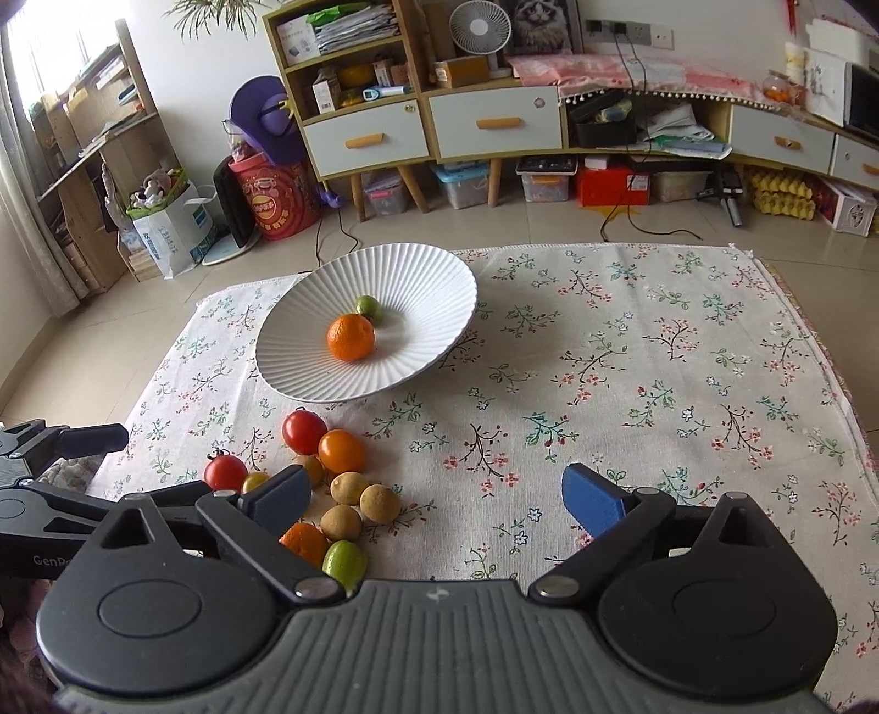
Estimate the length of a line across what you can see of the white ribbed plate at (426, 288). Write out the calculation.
Physical size ≈ 20.3 cm
Edge pixels: (256, 361), (475, 282)
Apparent size = √((475 - 256)² + (361 - 282)²) = 233 px
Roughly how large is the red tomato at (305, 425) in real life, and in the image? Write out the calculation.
Physical size ≈ 3.2 cm
Edge pixels: (293, 450), (312, 412)
Apparent size = √((312 - 293)² + (450 - 412)²) = 42 px
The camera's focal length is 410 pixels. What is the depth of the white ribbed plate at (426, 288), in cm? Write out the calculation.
Distance = focal length · physical size / apparent size = 410 · 20.3 / 233 = 35.7 cm
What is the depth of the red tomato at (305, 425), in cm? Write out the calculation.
Distance = focal length · physical size / apparent size = 410 · 3.2 / 42 = 31.2 cm
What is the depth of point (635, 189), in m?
1.029
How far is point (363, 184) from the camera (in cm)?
121.0
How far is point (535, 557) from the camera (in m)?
0.225
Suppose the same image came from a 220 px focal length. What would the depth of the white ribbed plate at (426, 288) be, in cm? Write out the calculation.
Distance = focal length · physical size / apparent size = 220 · 20.3 / 233 = 19.2 cm
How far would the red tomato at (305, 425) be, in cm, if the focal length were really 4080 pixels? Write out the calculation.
Distance = focal length · physical size / apparent size = 4080 · 3.2 / 42 = 310.9 cm
